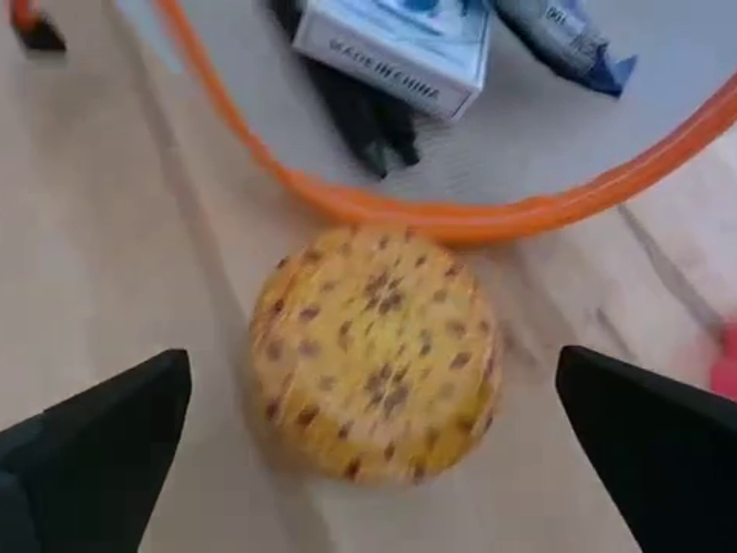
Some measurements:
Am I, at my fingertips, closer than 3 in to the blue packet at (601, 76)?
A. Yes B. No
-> B.
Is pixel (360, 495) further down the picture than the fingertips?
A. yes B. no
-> A.
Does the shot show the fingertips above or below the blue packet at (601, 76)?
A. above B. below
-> B.
